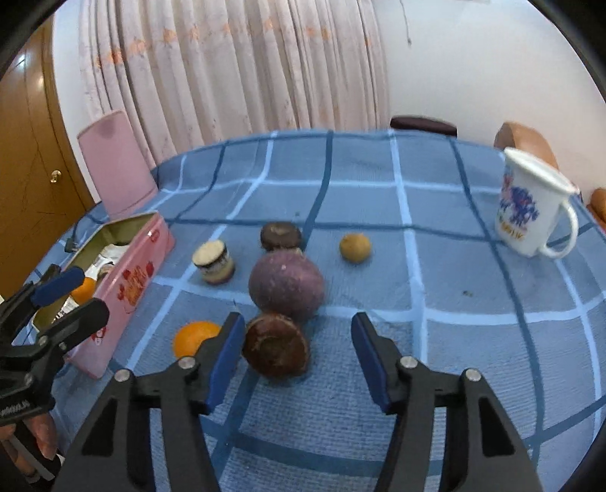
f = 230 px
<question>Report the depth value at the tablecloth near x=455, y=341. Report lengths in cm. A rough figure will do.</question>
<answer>12 centimetres</answer>
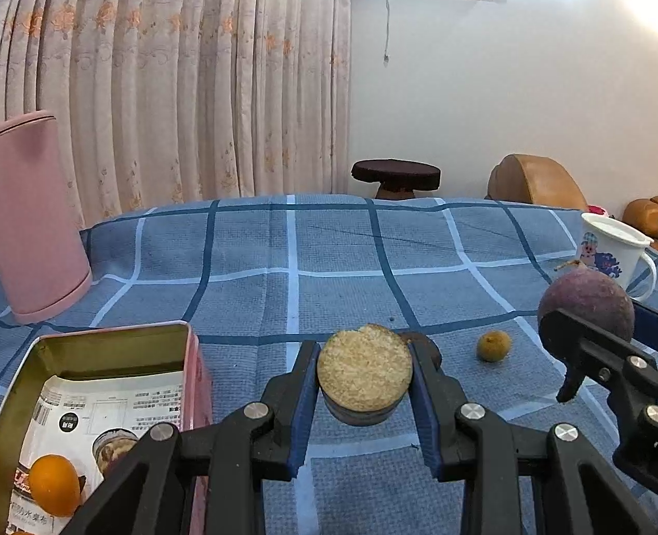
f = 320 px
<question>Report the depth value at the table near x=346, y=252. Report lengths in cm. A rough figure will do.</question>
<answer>37 centimetres</answer>
